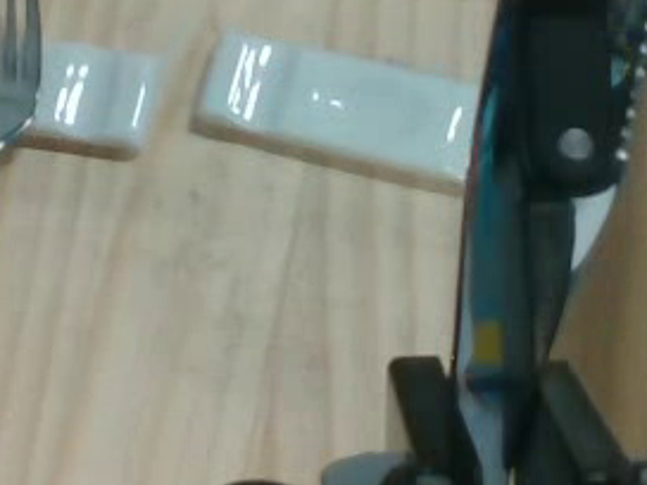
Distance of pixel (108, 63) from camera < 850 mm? yes
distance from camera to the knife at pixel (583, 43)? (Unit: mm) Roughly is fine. The knife at pixel (583, 43) has a depth from the camera of 148 mm.
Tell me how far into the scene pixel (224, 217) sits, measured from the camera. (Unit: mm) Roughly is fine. Pixel (224, 217) has a depth from the camera of 464 mm.
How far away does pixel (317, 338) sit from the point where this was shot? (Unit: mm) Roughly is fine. The distance from the camera to pixel (317, 338) is 452 mm.
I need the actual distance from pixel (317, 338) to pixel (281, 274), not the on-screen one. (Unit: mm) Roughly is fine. Straight-line distance, pixel (317, 338) to pixel (281, 274): 24 mm.
